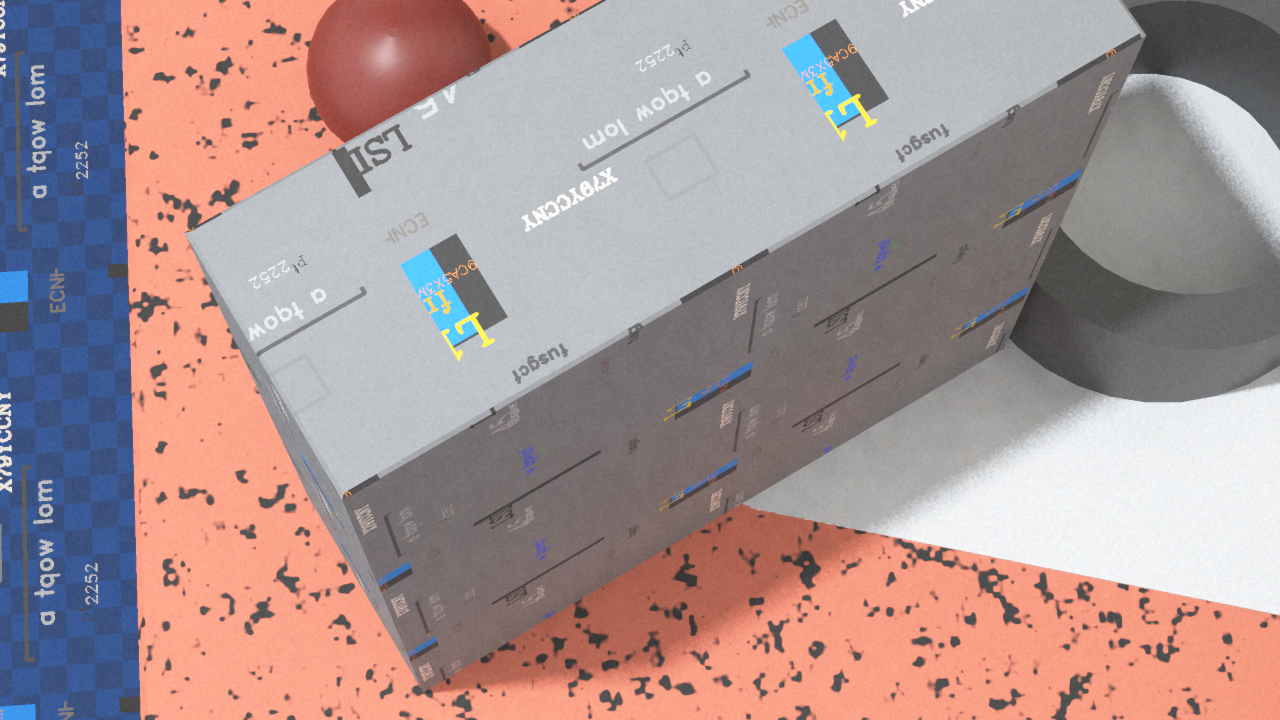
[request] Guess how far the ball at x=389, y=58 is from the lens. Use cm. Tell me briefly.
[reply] It's about 69 cm away.
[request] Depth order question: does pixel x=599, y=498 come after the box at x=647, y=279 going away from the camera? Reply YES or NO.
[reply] YES
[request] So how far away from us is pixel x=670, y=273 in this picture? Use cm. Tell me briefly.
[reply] Pixel x=670, y=273 sits about 51 cm away.
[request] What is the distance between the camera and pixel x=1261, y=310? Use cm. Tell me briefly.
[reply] Maybe 67 cm.
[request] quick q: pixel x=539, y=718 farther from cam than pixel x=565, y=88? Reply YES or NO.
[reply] YES
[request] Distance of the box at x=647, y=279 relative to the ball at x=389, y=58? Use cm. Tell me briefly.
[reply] Just about 20 cm.
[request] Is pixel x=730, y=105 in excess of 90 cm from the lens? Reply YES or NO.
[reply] NO
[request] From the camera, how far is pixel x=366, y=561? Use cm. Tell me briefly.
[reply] It's 55 cm away.
